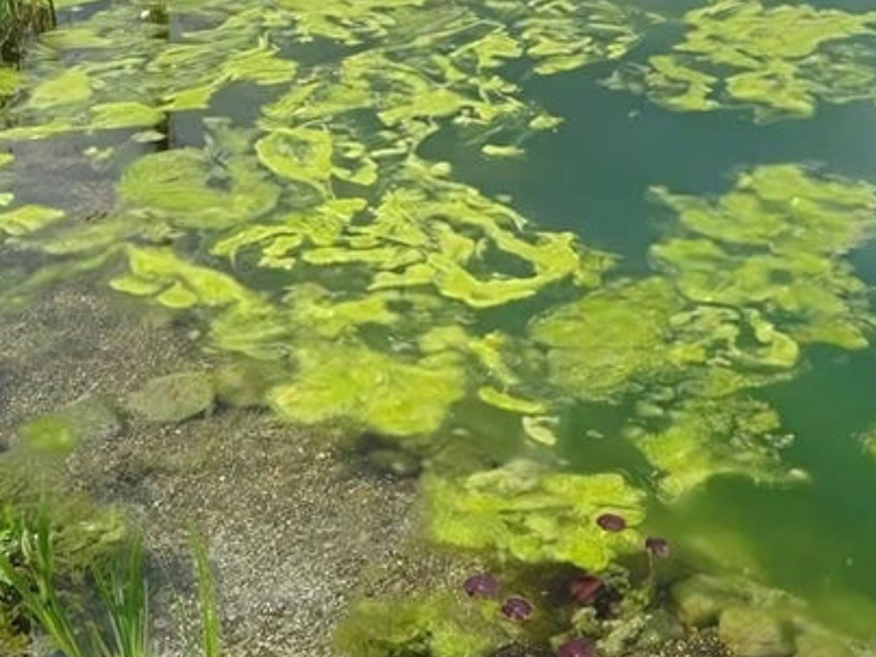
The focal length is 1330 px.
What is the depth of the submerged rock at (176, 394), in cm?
328.7
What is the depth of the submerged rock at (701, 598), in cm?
269.7
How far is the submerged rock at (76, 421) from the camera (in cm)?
318.6
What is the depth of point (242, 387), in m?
3.35
